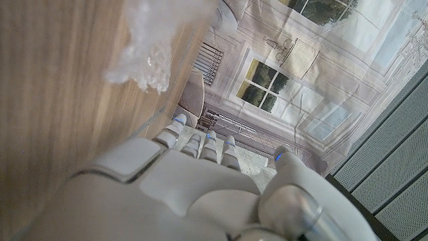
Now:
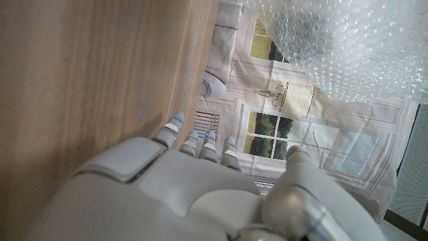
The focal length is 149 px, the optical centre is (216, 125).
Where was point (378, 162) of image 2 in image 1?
[341, 133]
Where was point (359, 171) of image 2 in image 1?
[324, 137]
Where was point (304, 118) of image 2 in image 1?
[299, 80]
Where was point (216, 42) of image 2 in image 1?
out of view
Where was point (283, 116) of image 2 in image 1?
[281, 72]
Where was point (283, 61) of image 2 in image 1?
[301, 13]
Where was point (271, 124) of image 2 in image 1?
[268, 77]
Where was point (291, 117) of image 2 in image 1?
[288, 75]
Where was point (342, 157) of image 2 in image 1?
[316, 122]
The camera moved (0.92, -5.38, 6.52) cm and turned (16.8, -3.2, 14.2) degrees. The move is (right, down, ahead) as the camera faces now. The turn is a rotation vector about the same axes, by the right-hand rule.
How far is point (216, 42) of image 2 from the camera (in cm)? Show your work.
Match in image 1: out of view, so can't triangulate
Depth by eye: about 56.9 cm
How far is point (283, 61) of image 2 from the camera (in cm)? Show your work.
Match in image 1: (301, 13)
Lens distortion: small, but non-square pixels can throw off triangulation
Depth by eye: about 55.6 cm
